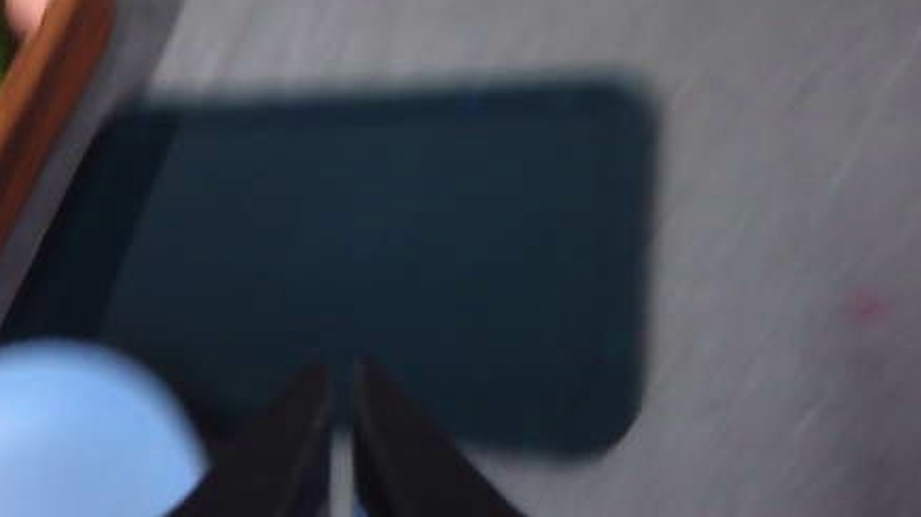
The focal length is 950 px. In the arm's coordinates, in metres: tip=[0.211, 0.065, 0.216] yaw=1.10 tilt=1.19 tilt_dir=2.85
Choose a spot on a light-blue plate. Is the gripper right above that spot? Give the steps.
Light-blue plate: pixel (7, 477)
Going straight down, the gripper lands: below the image
Gap right in the image ≈ -0.218 m
Gap up in the image ≈ 0.108 m
Image right, in the arm's axes = (cos(yaw), sin(yaw)) = (cos(1.10), sin(1.10)) = (0.454, 0.891)
Image up, in the arm's axes = (-sin(yaw), cos(yaw)) = (-0.891, 0.454)
Move = gap right × image right + gap up × image up = -0.218 × (0.454, 0.891) + 0.108 × (-0.891, 0.454) = (-0.195, -0.145) m
Goal = tip + move = (0.211, 0.065) + (-0.195, -0.145) = (0.016, -0.080) m
Distance to move = √((-0.195)² + (-0.145)²) = 0.243 m
Lined up (within 0.02 m)? 0.243 ≥ 0.02, so no
